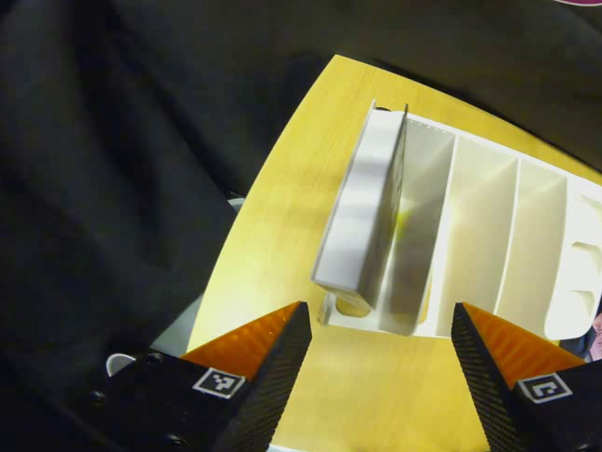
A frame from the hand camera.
(1) I'd like the distance from the camera to point (413,145). In inches, please. Number only.
Solution: 11.0
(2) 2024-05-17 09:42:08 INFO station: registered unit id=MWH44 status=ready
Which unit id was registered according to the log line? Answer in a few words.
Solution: MWH44
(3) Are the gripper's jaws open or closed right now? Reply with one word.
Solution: Open
(4) Now determine: the spot at pixel (490,232) or the yellow table at pixel (276,223), which is farther from the camera?
Solution: yellow table
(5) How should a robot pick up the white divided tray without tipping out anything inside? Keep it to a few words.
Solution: Grip it firmly, keep it level
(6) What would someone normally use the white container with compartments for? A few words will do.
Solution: Sorting and storing small items
(7) I'd like the distance from the camera to point (503,75). In inches, please. Number only.
Solution: 12.5
(8) If I drew a straight line from the yellow table at pixel (276,223) to point (503,75), how long would it be (inches)? Number only.
Solution: 16.6
